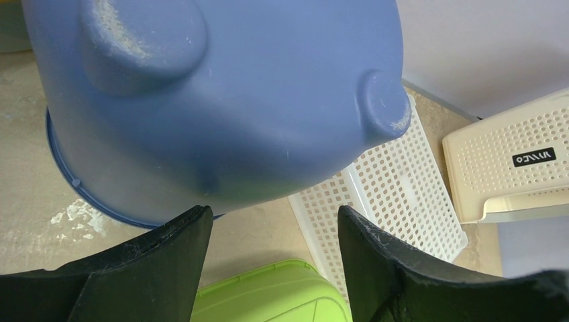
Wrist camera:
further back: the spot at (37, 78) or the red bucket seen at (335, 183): Red bucket not found
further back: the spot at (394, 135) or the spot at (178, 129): The spot at (394, 135)
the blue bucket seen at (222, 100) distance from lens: 4.2 inches
